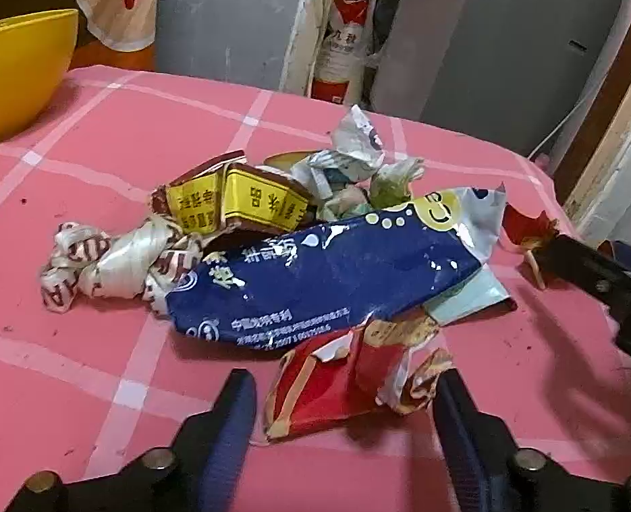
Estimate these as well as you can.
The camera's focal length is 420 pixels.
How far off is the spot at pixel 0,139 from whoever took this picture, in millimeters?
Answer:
Approximately 187 millimeters.
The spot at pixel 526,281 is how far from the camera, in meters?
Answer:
The camera is 0.198 meters from the spot at pixel 526,281.
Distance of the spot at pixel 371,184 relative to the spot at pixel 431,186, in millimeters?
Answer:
Just about 91 millimeters.
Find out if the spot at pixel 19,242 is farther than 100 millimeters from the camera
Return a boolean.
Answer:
True
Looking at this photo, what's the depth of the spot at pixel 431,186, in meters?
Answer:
Close to 0.256 meters.
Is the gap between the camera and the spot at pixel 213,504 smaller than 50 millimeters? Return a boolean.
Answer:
False
